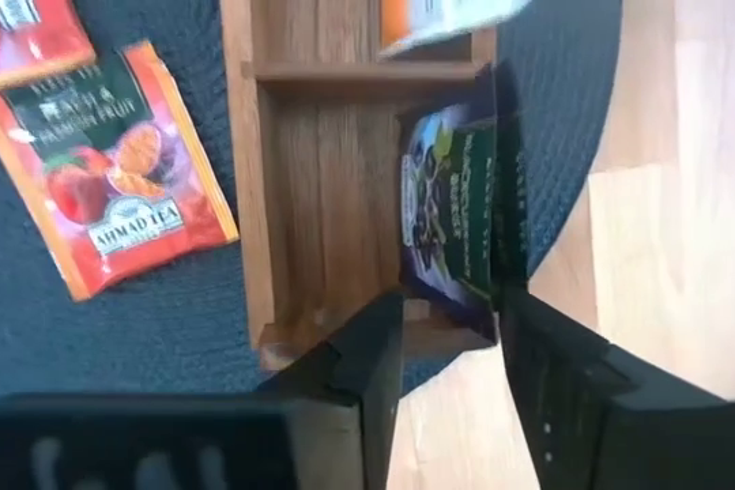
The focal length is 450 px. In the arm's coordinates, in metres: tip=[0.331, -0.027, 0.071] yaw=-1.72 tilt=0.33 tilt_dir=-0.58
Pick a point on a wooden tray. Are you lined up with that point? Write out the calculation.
Wooden tray: pixel (301, 204)
Where the gripper would land: (433, 300)
Gap right in the image: about -0.043 m
Gap up in the image: about 0.029 m
Image right, in the arm's axes = (cos(yaw), sin(yaw)) = (cos(-1.72), sin(-1.72)) = (-0.149, -0.989)
Image up, in the arm's axes = (-sin(yaw), cos(yaw)) = (0.989, -0.149)
Move = gap right * image right + gap up * image up = -0.043 * (-0.149, -0.989) + 0.029 * (0.989, -0.149) = (0.035, 0.038) m
Target = tip + move = (0.331, -0.027) + (0.035, 0.038) = (0.366, 0.011) m
Length of the move = sqrt(0.035^2 + 0.038^2) = 0.052 m
Lined up (within 0.02 m)? 0.052 >= 0.02, so no
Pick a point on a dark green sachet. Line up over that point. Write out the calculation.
Dark green sachet: pixel (453, 218)
Where the gripper would land: (433, 300)
Gap right in the image: about 0.003 m
Gap up in the image: about 0.025 m
Image right, in the arm's axes = (cos(yaw), sin(yaw)) = (cos(-1.72), sin(-1.72)) = (-0.149, -0.989)
Image up, in the arm's axes = (-sin(yaw), cos(yaw)) = (0.989, -0.149)
Move = gap right * image right + gap up * image up = 0.003 * (-0.149, -0.989) + 0.025 * (0.989, -0.149) = (0.024, -0.007) m
Target = tip + move = (0.331, -0.027) + (0.024, -0.007) = (0.355, -0.034) m
Length of the move = sqrt(0.024^2 + (-0.007)^2) = 0.025 m
Already lined up (within 0.02 m)? 0.025 >= 0.02, so no
